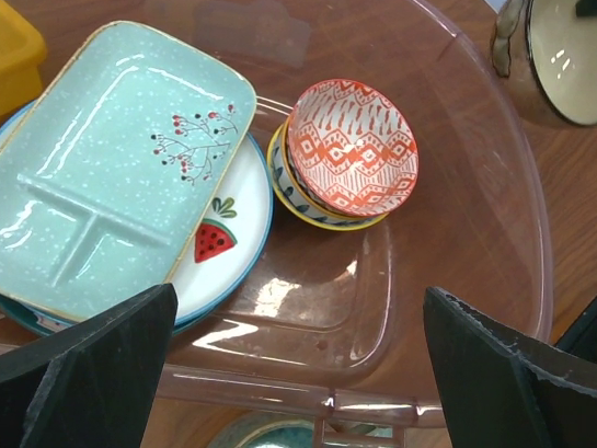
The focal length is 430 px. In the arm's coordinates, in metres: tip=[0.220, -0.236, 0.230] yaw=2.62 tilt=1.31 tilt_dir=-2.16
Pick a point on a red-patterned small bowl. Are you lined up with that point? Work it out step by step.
Red-patterned small bowl: pixel (352, 146)
Going straight down, the gripper lands at: (237, 375)
Gap right in the image ~ 0.082 m
Gap up in the image ~ 0.195 m
Image right, in the arm's axes = (cos(yaw), sin(yaw)) = (cos(2.62), sin(2.62)) = (-0.867, 0.498)
Image up, in the arm's axes = (-sin(yaw), cos(yaw)) = (-0.498, -0.867)
Move = gap right * image right + gap up * image up = 0.082 * (-0.867, 0.498) + 0.195 * (-0.498, -0.867) = (-0.168, -0.128) m
New position = tip + move = (0.220, -0.236) + (-0.168, -0.128) = (0.052, -0.364) m
Length of the move = sqrt((-0.168)**2 + (-0.128)**2) = 0.211 m
Lined up (within 0.02 m)? 0.211 >= 0.02, so no
